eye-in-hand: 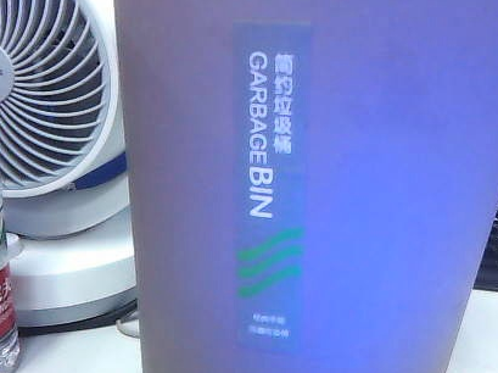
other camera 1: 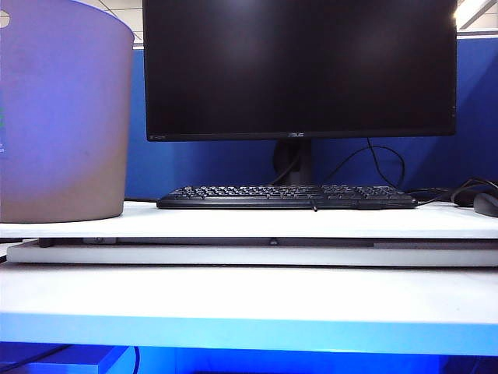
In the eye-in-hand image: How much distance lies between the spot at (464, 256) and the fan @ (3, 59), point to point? 13.6 in
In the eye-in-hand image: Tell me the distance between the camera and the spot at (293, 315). 8.2 in
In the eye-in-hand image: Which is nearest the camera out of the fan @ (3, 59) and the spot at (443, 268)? The spot at (443, 268)
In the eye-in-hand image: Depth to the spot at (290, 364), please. 8.6 in
